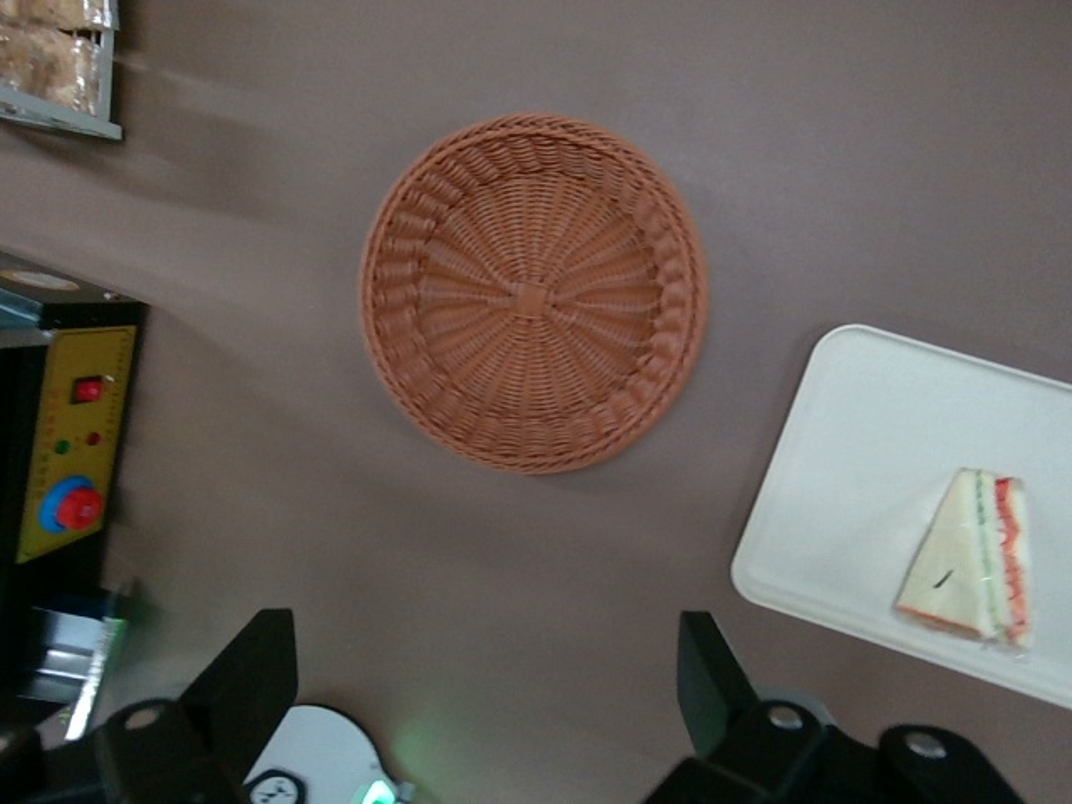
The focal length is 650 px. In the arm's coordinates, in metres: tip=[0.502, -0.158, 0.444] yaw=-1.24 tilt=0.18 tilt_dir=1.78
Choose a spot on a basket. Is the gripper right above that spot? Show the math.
Basket: pixel (533, 277)
Where the gripper would land: (607, 401)
Error right in the picture ~ -0.065 m
Error up in the picture ~ 0.109 m
Picture right, in the arm's axes = (cos(yaw), sin(yaw)) = (cos(-1.24), sin(-1.24)) = (0.325, -0.946)
Picture up, in the arm's axes = (-sin(yaw), cos(yaw)) = (0.946, 0.325)
Move = error right * picture right + error up * picture up = -0.065 * (0.325, -0.946) + 0.109 * (0.946, 0.325) = (0.082, 0.097) m
New position = tip + move = (0.502, -0.158) + (0.082, 0.097) = (0.584, -0.061) m
Length of the move = sqrt(0.082**2 + 0.097**2) = 0.127 m
Lined up (within 0.02 m)? 0.127 >= 0.02, so no
